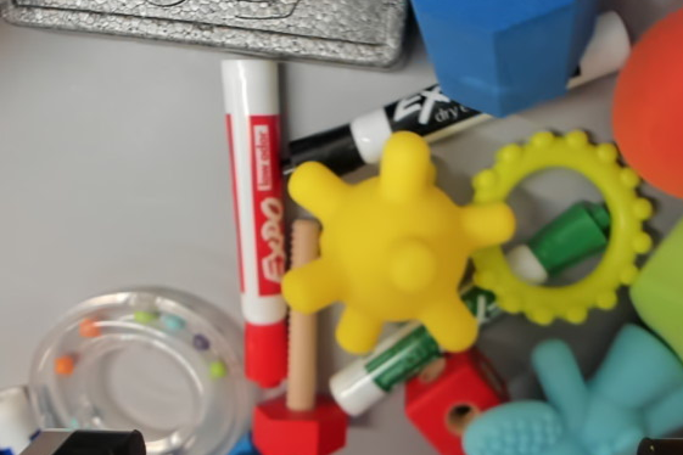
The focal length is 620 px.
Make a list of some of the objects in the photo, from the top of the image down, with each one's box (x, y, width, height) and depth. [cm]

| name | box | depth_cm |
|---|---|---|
| black dry erase marker | [285, 12, 346, 163] | 20.7 |
| red dry erase marker | [223, 60, 64, 328] | 20.6 |
| yellow-green teething ring | [472, 130, 181, 195] | 22.0 |
| yellow knobbly ball | [282, 131, 233, 223] | 17.9 |
| green dry erase marker | [330, 202, 280, 214] | 22.1 |
| orange ball | [79, 319, 22, 19] | 24.7 |
| orange ball | [55, 355, 20, 21] | 25.3 |

